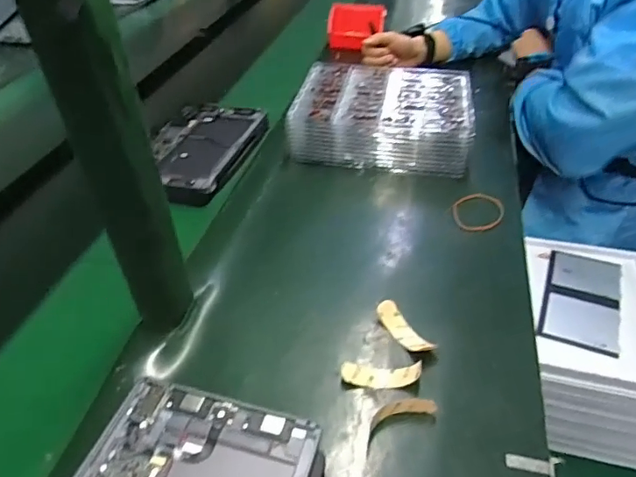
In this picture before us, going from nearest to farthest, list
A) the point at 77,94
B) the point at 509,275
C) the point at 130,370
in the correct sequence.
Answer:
the point at 77,94 < the point at 130,370 < the point at 509,275

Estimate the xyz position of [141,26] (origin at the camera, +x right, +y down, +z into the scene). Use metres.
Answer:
(-0.539, -0.646, 1.560)

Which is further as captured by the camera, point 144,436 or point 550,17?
point 550,17

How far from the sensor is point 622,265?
69.5 centimetres

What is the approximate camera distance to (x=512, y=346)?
506mm

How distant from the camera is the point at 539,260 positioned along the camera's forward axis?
0.726 m

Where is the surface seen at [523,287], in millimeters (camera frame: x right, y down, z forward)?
(229, 54, 571)

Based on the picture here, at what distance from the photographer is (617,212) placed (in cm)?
81.1

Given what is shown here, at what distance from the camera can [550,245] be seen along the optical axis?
0.742 m

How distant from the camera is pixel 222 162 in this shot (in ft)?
2.364

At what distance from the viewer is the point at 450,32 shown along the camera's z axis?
102.9 cm

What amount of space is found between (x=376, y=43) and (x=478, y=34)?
0.710ft

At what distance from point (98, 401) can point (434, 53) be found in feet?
2.916

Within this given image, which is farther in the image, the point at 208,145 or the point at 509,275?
the point at 208,145

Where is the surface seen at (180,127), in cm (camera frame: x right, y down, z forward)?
(-22.4, -18.1, 83.4)

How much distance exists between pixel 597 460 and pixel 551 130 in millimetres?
459

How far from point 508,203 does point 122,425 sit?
520 millimetres

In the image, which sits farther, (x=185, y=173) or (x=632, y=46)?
(x=185, y=173)

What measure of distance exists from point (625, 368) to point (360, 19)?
0.870 meters

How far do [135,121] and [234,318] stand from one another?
0.741 feet

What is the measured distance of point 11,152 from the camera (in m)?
0.934

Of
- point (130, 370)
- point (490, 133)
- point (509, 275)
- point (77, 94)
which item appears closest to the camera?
point (77, 94)

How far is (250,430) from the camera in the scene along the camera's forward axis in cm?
41.1
